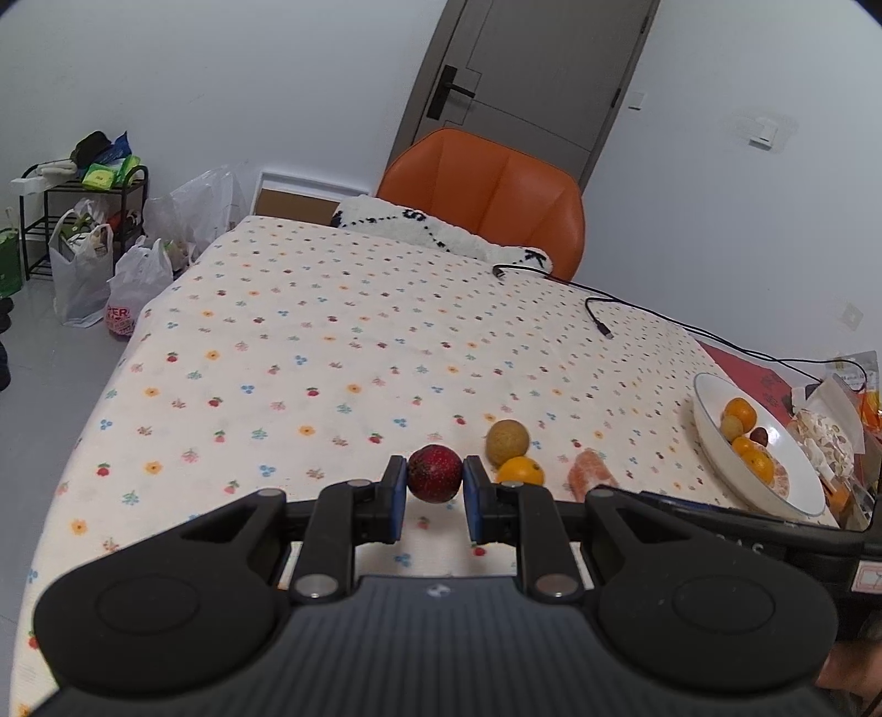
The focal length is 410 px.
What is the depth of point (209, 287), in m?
0.276
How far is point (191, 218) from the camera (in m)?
1.201
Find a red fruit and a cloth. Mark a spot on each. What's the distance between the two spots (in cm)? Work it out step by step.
Red fruit: at (433, 469), depth ~ 14.9 cm
Cloth: at (362, 212), depth ~ 79.3 cm
Gap in the image plane ~ 38.9 cm
Depth gap = 79.3 - 14.9 = 64.4 cm
Straight-line distance = sqrt(gap in the image plane**2 + depth gap**2) = sqrt(38.9**2 + 64.4**2) = 75.2 cm
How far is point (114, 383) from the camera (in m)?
0.173
